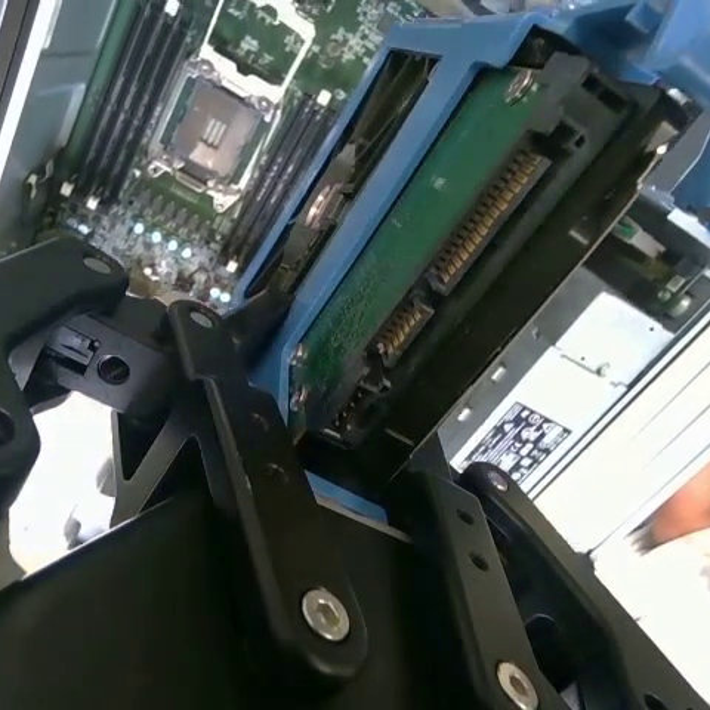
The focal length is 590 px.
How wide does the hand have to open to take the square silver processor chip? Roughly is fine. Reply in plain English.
A grasp on the square silver processor chip requires a jaw opening of about 2 inches.

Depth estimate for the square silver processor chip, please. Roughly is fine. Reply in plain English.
Seen from the camera, the square silver processor chip lies at a depth of 17 inches.

